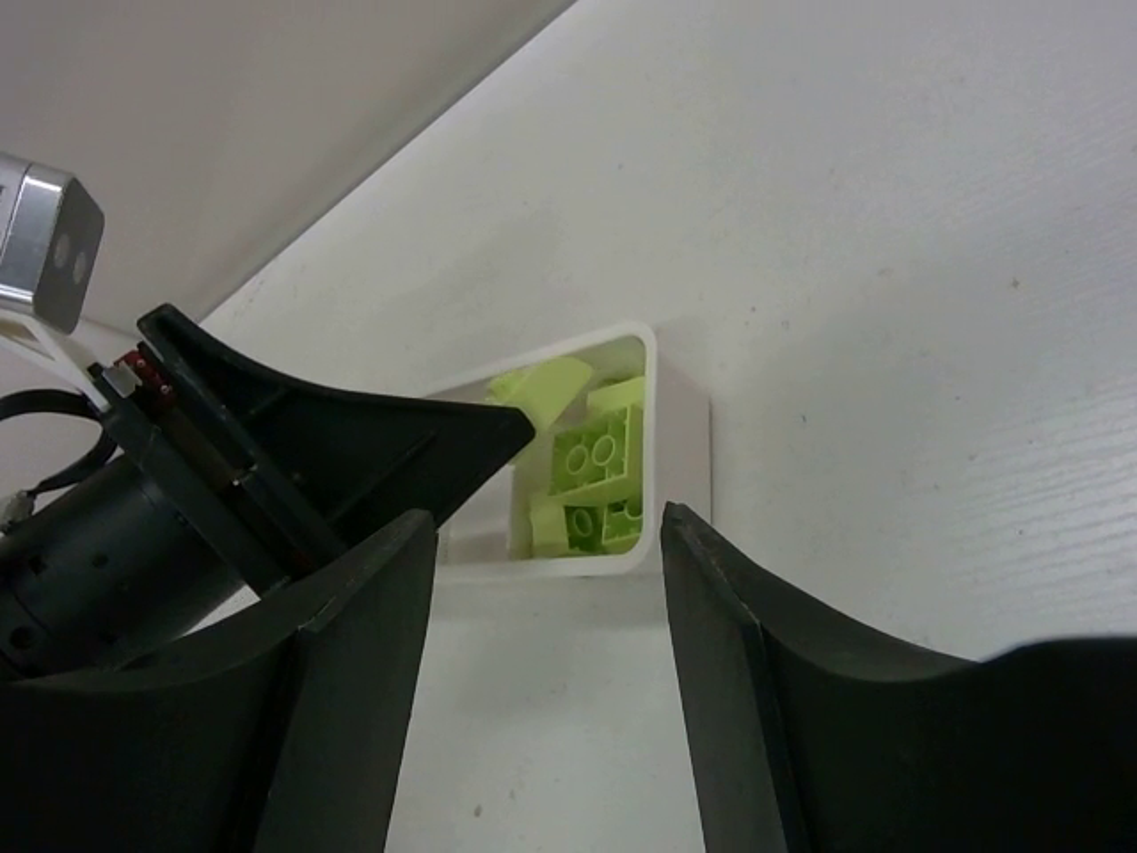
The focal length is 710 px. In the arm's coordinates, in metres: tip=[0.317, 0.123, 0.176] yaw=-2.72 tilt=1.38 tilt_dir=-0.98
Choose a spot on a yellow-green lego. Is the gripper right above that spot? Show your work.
Yellow-green lego: at (597, 457)
Going straight down, the gripper lands at: (837, 619)
Error right in the picture: about -0.067 m
Error up in the picture: about 0.067 m
Picture right, in the arm's axes = (cos(yaw), sin(yaw)) = (cos(-2.72), sin(-2.72)) = (-0.912, -0.409)
Picture up, in the arm's axes = (-sin(yaw), cos(yaw)) = (0.409, -0.912)
Move = error right * picture right + error up * picture up = -0.067 * (-0.912, -0.409) + 0.067 * (0.409, -0.912) = (0.089, -0.034) m
Goal = tip + move = (0.317, 0.123) + (0.089, -0.034) = (0.406, 0.089) m
Length of the move = sqrt(0.089^2 + (-0.034)^2) = 0.095 m
Lined up (within 0.02 m)? 0.095 >= 0.02, so no
